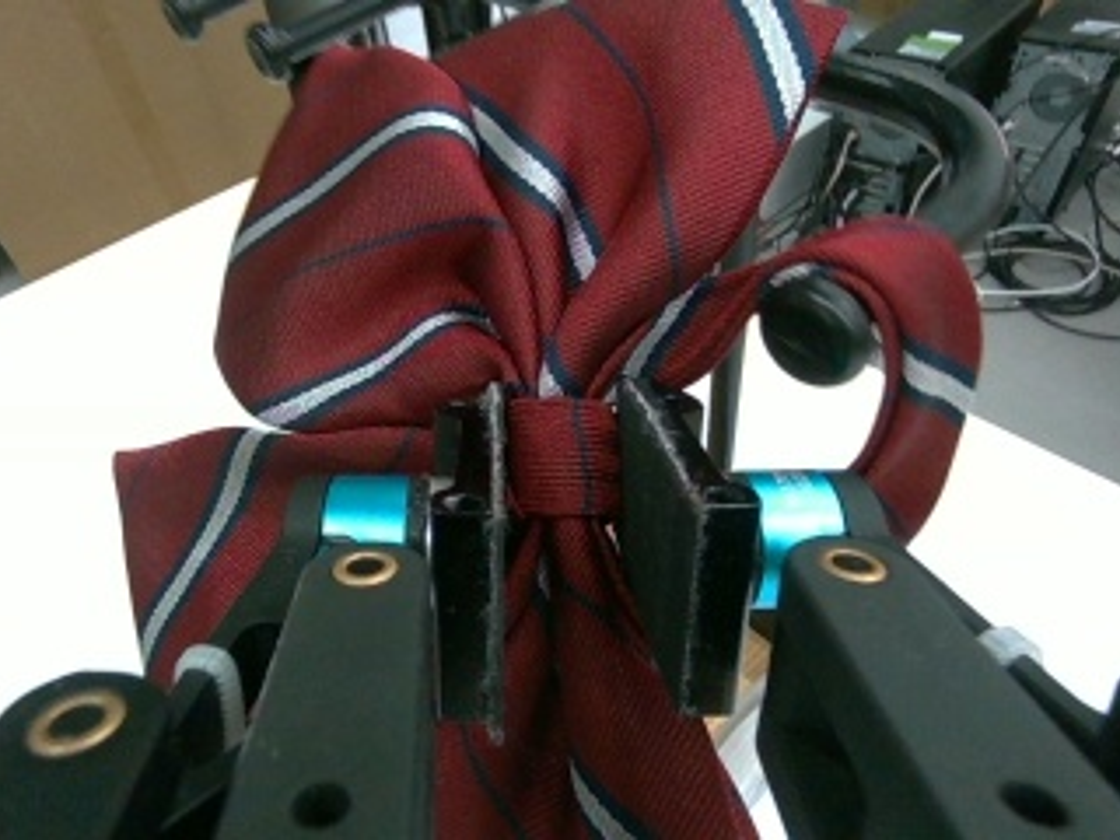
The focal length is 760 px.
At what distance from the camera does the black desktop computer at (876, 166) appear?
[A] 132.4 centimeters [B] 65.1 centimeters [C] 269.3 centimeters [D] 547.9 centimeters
[A]
